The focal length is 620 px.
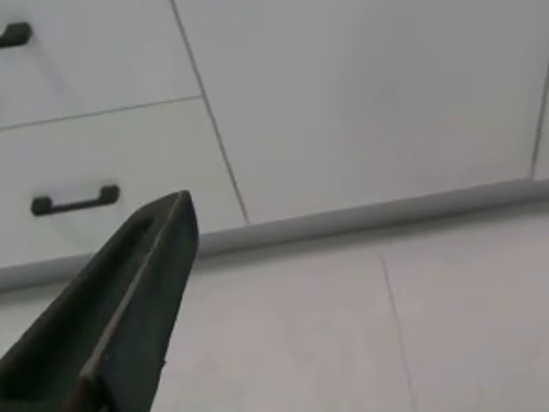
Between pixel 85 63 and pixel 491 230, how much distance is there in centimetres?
58.8

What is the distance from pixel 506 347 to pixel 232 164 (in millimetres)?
420

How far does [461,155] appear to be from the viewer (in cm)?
75.0

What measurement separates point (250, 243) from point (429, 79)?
37.8cm

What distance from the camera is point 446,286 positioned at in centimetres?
83.6

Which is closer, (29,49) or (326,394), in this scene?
(29,49)

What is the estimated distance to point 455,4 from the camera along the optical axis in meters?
0.604

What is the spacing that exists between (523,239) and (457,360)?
0.226 metres

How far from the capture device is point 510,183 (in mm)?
826

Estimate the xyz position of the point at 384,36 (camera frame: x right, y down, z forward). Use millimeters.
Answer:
(113, -173, 626)

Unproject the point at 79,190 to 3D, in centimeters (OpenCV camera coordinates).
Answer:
(-22.1, -1.7, 75.9)

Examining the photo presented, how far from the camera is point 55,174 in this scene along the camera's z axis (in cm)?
73.8

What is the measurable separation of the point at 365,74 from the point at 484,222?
0.365 m

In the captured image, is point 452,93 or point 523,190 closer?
point 452,93

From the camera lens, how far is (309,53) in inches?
25.01

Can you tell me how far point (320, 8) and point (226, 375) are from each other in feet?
1.545

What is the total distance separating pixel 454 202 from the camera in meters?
0.881

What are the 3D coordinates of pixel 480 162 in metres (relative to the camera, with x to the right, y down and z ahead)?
(0.264, -0.057, 0.764)

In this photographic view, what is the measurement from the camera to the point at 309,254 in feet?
2.998

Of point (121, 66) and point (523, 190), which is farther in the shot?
point (523, 190)

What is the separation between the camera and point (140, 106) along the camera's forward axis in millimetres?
674
